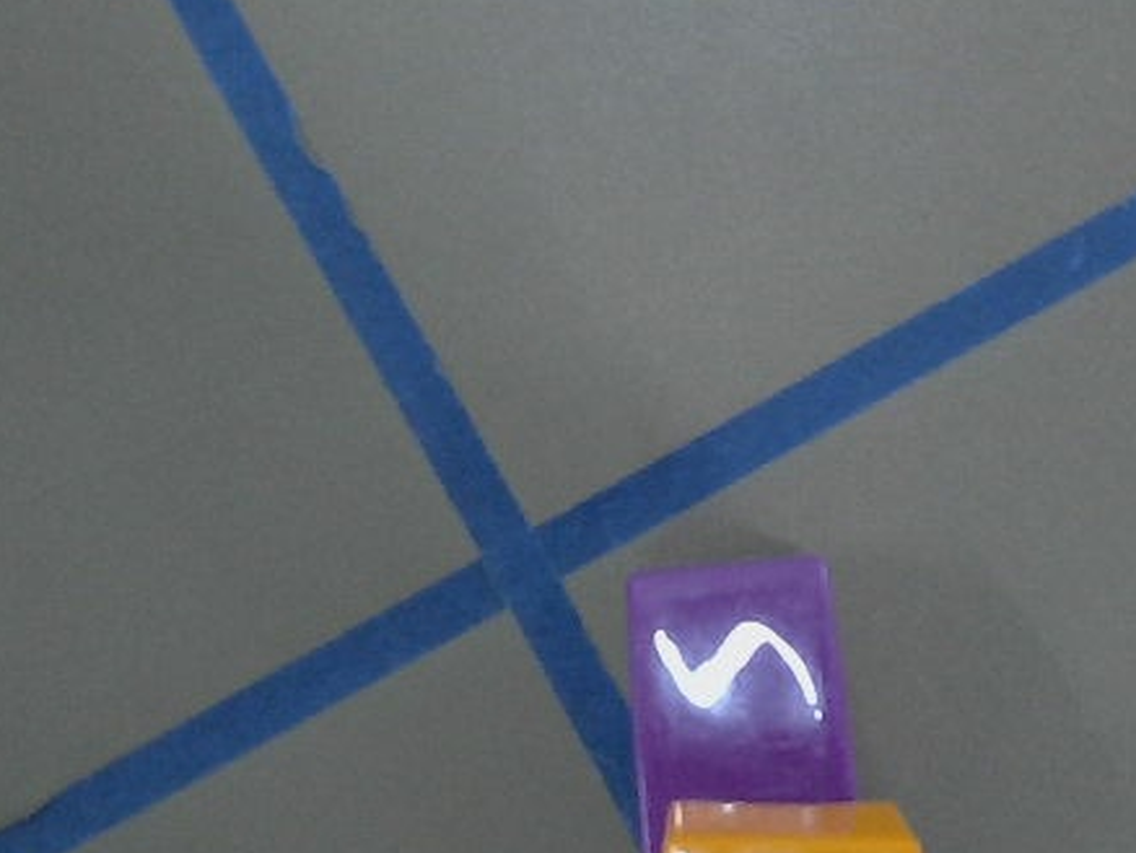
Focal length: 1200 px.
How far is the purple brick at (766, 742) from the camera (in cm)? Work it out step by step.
True size: about 3.1 cm
Edge pixels: (637, 753), (849, 735)
Apparent size = sqrt((849 - 637)^2 + (753 - 735)^2) = 213 px
Depth = focal length * true size / apparent size = 1200 * 3.1 / 213 = 17.5 cm
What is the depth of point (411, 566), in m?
0.207
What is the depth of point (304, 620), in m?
0.207
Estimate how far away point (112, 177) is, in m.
0.213
